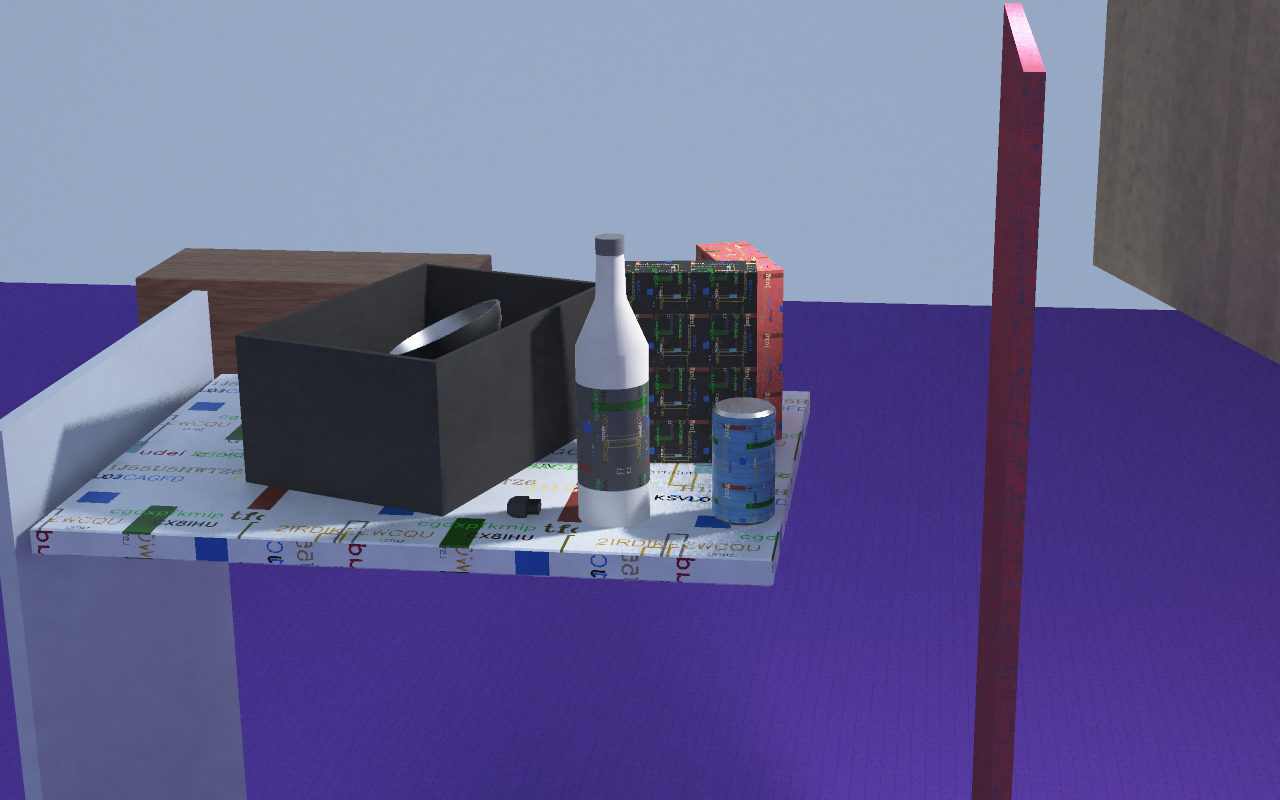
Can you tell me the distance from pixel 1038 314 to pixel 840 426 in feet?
4.681

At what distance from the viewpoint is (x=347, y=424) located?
2.132 m

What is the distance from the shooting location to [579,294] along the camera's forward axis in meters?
2.329

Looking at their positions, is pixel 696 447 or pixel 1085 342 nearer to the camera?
pixel 696 447

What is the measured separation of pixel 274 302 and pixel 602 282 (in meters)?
3.170

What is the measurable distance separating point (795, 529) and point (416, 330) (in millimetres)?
2372

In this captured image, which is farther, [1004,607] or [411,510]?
[411,510]

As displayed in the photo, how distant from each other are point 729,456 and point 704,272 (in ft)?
0.823

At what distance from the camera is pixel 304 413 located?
215.6 centimetres

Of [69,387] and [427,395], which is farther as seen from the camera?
[69,387]

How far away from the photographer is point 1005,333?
202.0 cm

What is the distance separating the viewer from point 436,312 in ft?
8.191

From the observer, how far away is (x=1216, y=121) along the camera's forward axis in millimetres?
6309

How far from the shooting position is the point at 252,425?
2194 millimetres

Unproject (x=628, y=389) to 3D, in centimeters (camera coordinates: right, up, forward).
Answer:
(-1.2, 1.1, 202.9)

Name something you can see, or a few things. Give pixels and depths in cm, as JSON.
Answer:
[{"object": "box", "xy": [694, 347], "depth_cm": 222.5}, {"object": "can", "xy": [743, 460], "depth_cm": 204.6}]

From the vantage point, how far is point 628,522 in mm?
2071

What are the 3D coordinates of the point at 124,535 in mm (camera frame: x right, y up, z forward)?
(-538, -142, 2075)
